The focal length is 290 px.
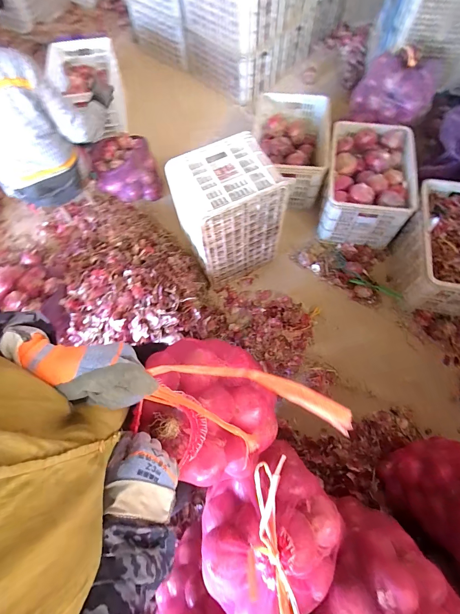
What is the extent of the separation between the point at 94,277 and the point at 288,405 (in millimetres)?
965

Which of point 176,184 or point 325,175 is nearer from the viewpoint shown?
point 176,184

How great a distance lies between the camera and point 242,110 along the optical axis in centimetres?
202.1

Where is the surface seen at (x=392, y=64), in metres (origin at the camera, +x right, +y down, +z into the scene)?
(0.733, -1.093, 1.324)

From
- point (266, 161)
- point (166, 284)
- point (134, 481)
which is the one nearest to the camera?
point (134, 481)

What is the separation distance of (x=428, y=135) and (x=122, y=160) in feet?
5.96

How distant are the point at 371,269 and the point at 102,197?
1.53 m

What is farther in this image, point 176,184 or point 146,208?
point 146,208

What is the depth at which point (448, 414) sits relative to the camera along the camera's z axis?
123.8 centimetres

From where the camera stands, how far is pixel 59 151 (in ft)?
4.10

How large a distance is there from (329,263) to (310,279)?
135 mm

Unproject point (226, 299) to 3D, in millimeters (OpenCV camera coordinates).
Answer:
(-17, -38, 1411)

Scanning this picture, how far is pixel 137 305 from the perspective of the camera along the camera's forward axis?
3.869 feet

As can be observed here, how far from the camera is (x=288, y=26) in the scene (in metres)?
1.69

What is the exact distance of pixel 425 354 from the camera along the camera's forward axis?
1291mm

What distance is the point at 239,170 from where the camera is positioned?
1.05 meters

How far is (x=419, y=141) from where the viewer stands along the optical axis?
5.977 feet

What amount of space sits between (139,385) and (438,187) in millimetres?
1563

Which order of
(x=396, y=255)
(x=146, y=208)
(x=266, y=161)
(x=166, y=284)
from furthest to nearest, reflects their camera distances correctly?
(x=146, y=208) → (x=396, y=255) → (x=166, y=284) → (x=266, y=161)

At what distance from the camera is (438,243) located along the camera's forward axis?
4.008 feet

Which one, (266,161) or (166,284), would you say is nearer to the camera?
(266,161)

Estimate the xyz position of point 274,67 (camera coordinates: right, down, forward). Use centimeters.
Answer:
(29.2, -158.1, 193.8)

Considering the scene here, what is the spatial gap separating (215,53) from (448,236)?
1758 mm
